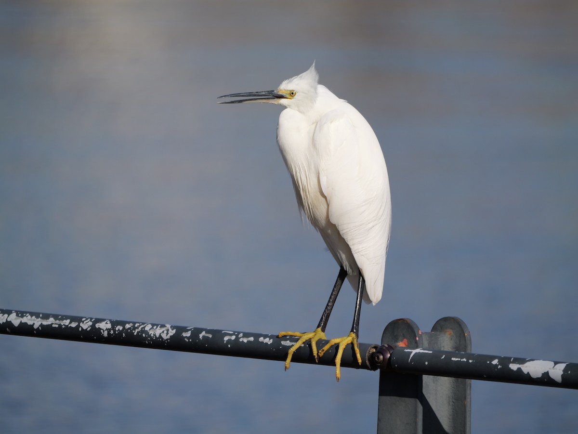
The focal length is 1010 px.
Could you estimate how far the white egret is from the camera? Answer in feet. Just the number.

4.7

